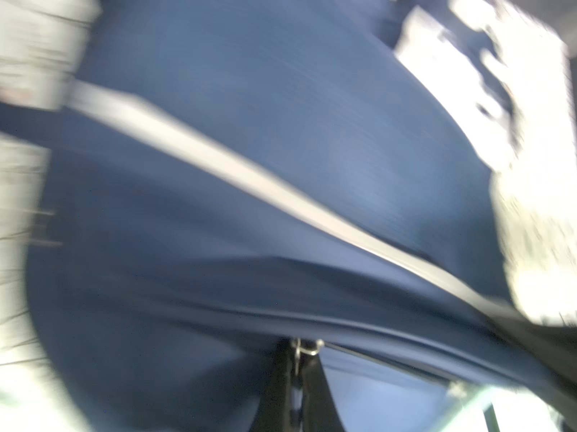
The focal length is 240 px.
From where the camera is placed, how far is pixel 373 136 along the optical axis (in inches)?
4.48

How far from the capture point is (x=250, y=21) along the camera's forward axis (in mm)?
100

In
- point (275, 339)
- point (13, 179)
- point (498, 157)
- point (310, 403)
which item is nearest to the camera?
point (310, 403)

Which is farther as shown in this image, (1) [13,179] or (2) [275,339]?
(1) [13,179]

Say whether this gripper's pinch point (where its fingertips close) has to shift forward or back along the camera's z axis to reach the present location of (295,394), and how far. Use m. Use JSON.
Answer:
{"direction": "back", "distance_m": 0.021}

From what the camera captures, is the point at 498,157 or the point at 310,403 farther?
the point at 498,157

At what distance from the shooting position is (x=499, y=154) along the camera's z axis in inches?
14.91

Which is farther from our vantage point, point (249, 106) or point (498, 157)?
point (498, 157)

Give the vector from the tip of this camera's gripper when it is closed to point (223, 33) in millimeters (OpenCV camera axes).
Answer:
(-27, -119, 3)

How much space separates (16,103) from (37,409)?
190mm

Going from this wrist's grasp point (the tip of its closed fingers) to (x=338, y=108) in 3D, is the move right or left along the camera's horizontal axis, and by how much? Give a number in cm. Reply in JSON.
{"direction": "right", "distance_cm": 2.1}

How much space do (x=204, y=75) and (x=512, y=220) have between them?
1.585ft

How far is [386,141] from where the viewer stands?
0.383 ft

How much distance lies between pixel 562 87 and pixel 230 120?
73.6cm

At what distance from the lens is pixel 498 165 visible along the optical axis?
1.231ft

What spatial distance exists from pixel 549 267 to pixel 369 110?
1.703 feet

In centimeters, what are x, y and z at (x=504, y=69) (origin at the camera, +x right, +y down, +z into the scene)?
(37.1, -23.5, 40.6)

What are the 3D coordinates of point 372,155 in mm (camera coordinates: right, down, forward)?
(39, -26, 112)

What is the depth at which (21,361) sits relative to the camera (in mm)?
159

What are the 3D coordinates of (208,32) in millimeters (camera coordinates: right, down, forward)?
(-31, -68, 96)

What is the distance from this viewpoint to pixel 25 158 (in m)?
0.167

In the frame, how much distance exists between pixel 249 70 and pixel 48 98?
6.82 inches

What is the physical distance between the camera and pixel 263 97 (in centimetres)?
9.8

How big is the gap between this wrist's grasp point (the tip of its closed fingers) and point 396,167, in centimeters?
9.2

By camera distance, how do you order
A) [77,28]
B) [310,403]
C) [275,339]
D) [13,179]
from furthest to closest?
[77,28], [13,179], [275,339], [310,403]

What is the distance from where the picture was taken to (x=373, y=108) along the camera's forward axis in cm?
11.7

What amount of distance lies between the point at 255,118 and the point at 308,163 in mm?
27
